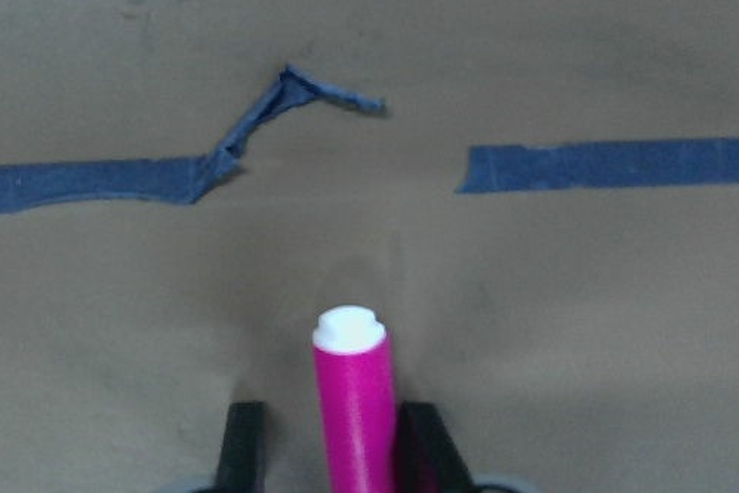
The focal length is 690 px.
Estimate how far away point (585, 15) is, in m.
0.14
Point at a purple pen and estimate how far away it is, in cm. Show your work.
Pixel: (353, 345)
Edges: (324, 435), (396, 427)
Size in the image = √((396 − 324)² + (435 − 427)²) = 72 px
Actual size ≈ 1.5 cm
Distance = focal length × actual size / size in the image = 690 × 1.5 / 72 = 14.4 cm
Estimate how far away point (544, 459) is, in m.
0.16
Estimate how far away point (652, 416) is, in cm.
15.6
